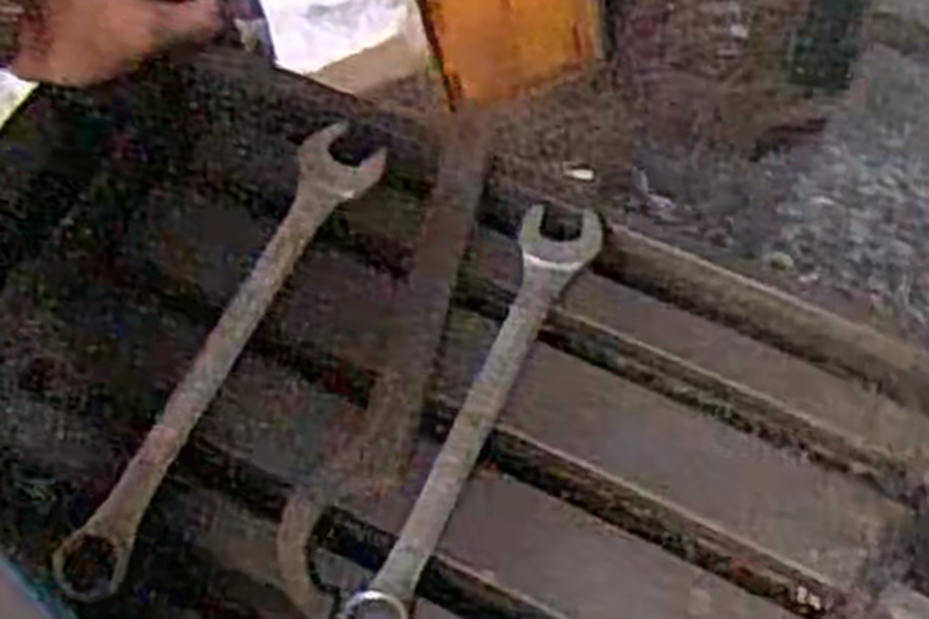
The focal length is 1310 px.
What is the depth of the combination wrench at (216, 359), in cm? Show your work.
Opposite edges: (347, 127), (56, 583)
Physical size across the line of sight ≈ 23.8 cm
Size in the image = √((347 - 56)² + (583 - 127)²) = 541 px
Depth = focal length × physical size / size in the image = 1310 × 23.8 / 541 = 57.6 cm
